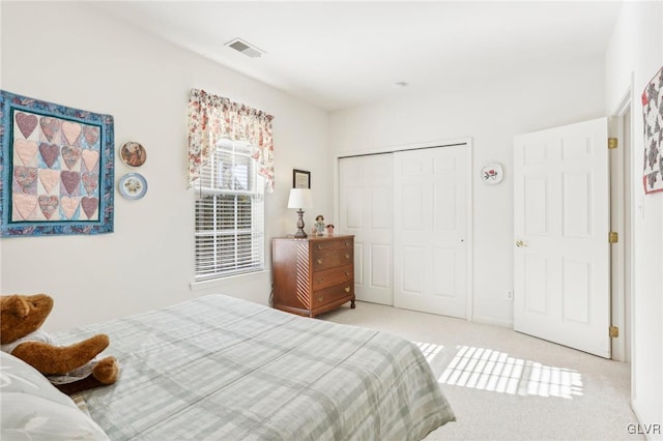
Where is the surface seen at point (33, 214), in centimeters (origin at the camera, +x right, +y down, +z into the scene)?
(-190, -4, 212)

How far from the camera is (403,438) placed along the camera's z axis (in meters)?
1.30

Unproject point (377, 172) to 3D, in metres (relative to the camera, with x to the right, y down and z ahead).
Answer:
(0.62, -0.65, 4.47)

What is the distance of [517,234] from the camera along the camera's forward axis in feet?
11.0

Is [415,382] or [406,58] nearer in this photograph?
[415,382]

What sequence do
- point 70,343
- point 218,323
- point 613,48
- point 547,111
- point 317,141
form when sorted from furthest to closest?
point 317,141 > point 547,111 > point 613,48 > point 218,323 > point 70,343

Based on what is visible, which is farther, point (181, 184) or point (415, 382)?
point (181, 184)

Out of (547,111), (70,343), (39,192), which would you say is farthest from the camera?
(547,111)

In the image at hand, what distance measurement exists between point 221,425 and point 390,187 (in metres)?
3.77

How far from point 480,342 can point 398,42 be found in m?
2.83

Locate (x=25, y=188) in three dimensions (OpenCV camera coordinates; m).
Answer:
(-1.92, -0.20, 2.08)

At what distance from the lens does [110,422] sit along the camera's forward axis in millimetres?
933

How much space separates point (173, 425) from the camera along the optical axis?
911 mm

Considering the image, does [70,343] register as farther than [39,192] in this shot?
No

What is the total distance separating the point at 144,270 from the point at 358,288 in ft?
9.20

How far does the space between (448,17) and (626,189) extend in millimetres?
2018

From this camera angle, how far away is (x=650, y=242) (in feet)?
5.56

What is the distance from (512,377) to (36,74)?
3.86 m

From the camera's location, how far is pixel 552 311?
308cm

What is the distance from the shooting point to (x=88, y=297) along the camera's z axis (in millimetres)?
2371

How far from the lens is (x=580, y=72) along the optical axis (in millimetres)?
3172

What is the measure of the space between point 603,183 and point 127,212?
12.8 feet

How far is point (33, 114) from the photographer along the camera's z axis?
83.4 inches
